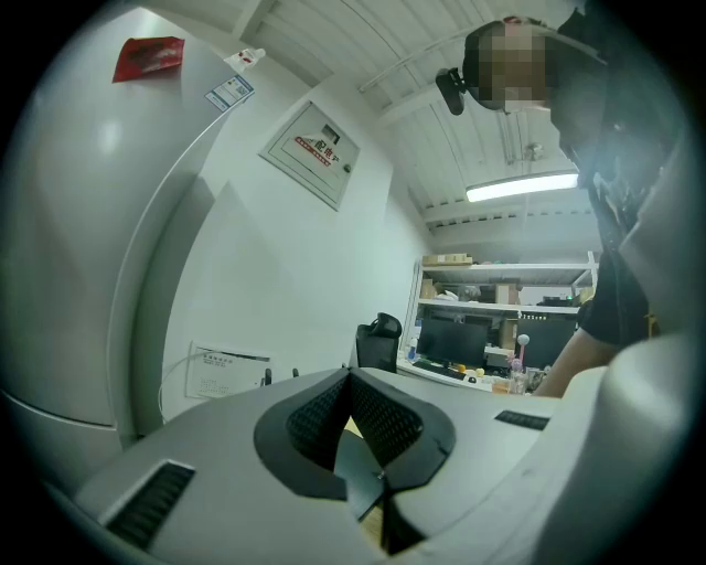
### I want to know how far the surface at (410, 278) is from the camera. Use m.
Depth: 1.971 m.

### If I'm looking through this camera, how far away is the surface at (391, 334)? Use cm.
Approximately 120.1 cm.

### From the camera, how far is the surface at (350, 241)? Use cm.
It's 92.2 cm away.

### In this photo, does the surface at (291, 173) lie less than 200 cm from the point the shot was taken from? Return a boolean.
True

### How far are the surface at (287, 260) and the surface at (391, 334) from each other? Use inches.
The distance is about 35.7 in.

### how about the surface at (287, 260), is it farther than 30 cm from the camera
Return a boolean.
True

